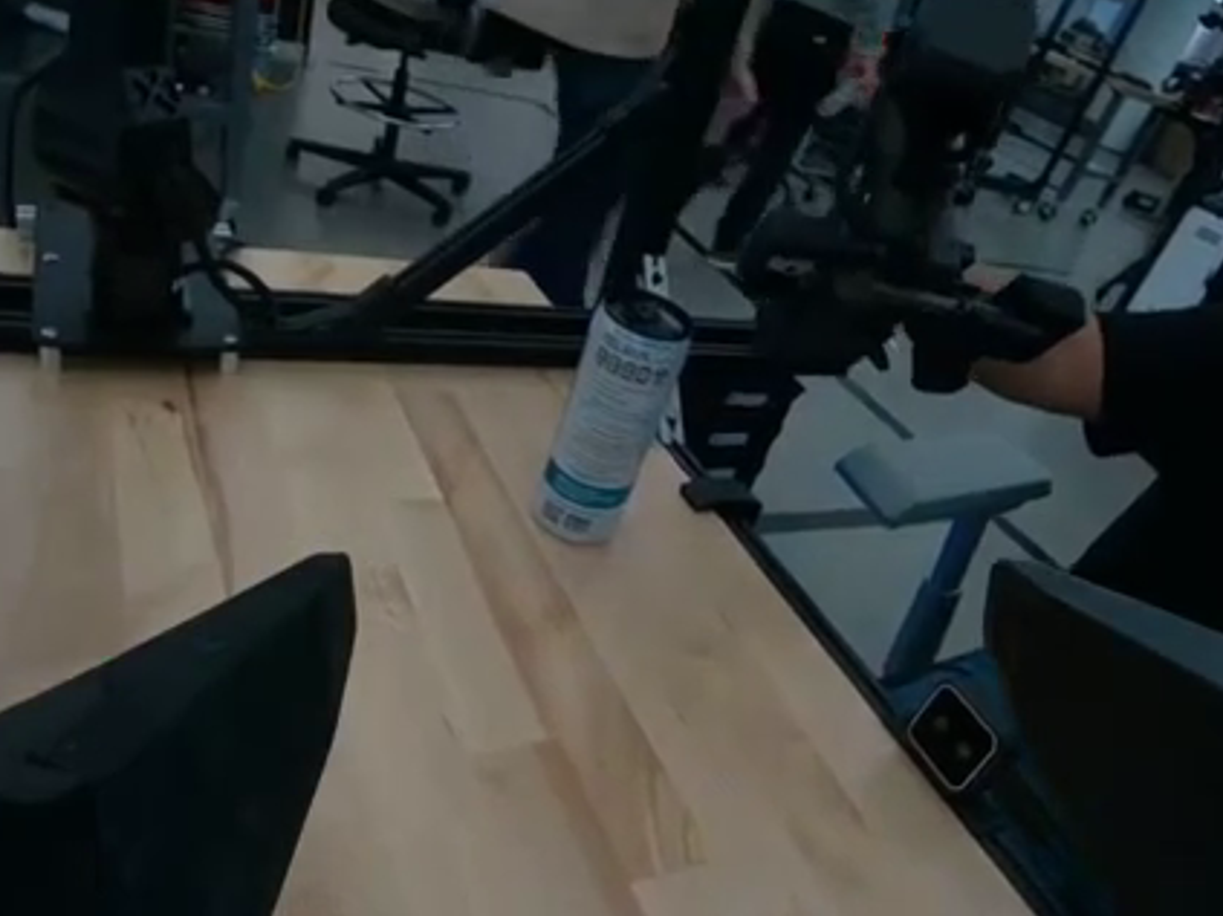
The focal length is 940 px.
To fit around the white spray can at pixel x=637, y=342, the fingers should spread 5.1 cm.
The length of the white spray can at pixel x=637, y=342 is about 15.8 cm.
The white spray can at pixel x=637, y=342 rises 15.2 cm from the work surface.
